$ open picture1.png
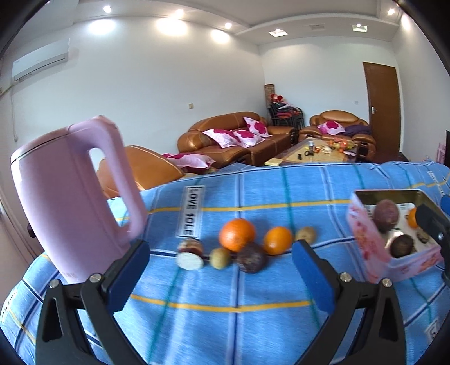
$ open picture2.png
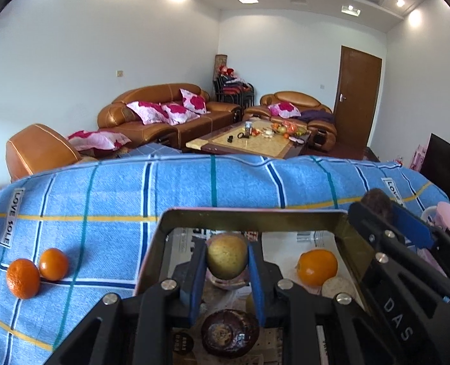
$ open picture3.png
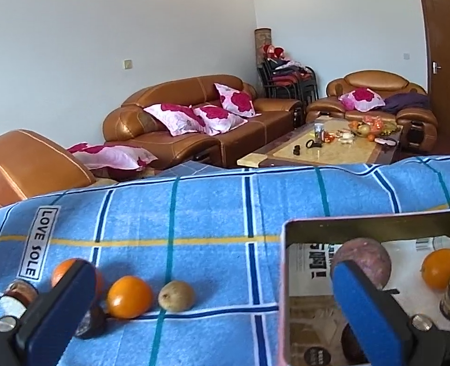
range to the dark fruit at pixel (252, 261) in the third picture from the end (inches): 7.0
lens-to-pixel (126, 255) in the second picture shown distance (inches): 6.8
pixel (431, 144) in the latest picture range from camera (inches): 93.8
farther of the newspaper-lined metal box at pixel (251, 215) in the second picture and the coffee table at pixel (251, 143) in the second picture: coffee table
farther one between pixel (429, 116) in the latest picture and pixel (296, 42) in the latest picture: pixel (296, 42) in the latest picture
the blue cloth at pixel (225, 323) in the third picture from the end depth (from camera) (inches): 5.1
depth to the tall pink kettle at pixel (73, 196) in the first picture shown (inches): 5.5
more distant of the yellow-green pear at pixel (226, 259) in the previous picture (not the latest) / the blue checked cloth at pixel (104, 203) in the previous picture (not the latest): blue checked cloth
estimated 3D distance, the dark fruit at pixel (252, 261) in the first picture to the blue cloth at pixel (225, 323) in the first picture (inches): 2.9
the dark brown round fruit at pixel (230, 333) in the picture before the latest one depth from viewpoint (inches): 3.8
